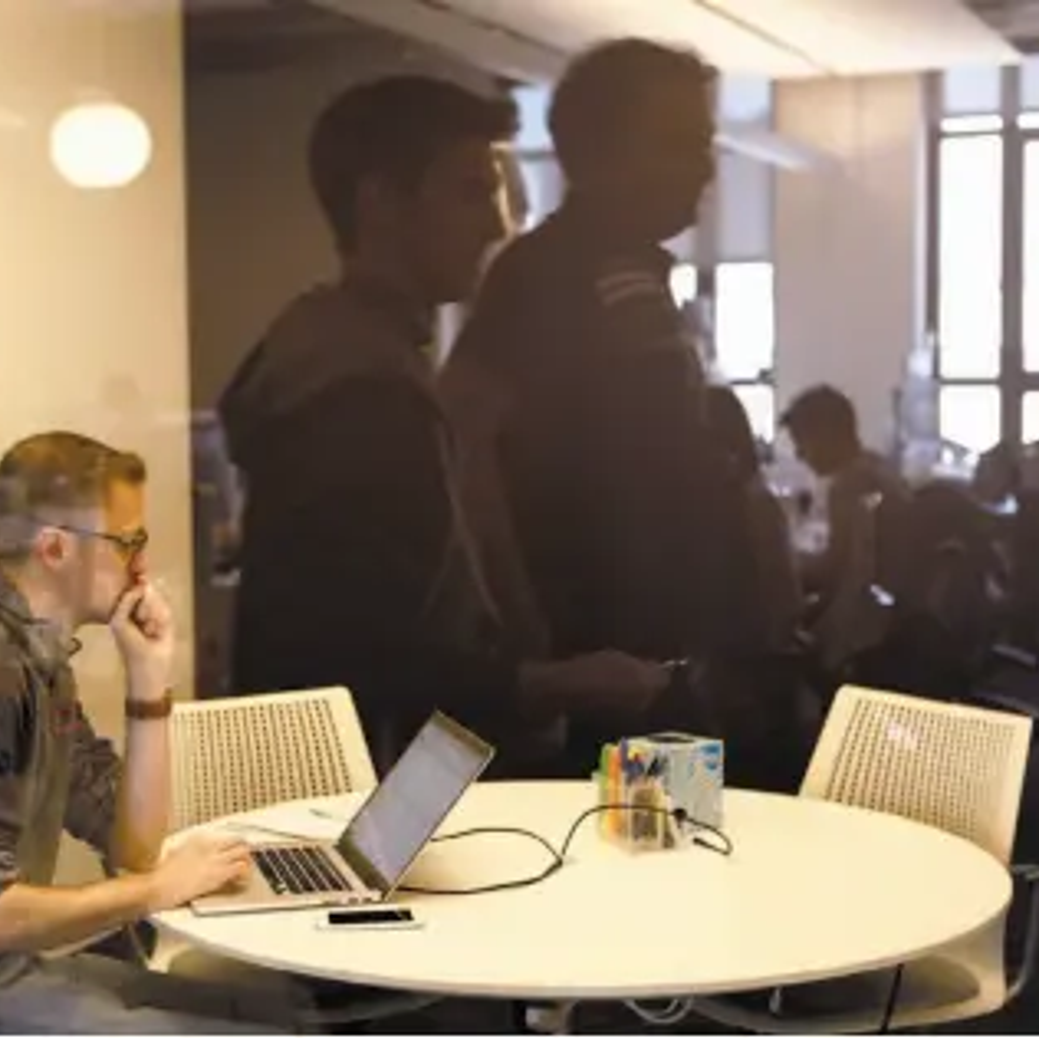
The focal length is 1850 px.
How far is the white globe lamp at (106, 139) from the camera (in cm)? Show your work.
Endpoints: (49, 144), (152, 144)
Physical size ≈ 22.7 cm
Size in pixels = 152 - 49 = 103 px
Depth = focal length · physical size / size in pixels = 1850 · 22.7 / 103 = 407.7 cm
